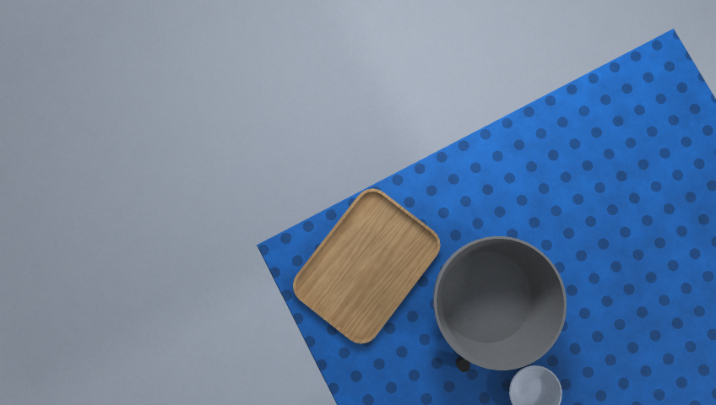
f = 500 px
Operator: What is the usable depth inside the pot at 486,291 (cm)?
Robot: 9.7 centimeters
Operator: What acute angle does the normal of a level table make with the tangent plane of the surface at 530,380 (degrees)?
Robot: 90 degrees
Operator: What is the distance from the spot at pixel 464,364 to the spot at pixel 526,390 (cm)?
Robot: 13.3 centimeters
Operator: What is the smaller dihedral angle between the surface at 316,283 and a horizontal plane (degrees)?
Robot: 0 degrees
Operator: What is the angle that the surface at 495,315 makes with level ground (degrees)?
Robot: 0 degrees
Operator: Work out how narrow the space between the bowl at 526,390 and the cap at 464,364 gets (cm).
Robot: 8.1 centimeters
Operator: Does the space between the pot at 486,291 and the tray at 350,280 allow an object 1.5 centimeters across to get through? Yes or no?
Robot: Yes
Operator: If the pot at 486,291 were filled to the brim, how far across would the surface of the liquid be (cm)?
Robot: 22.2 centimeters
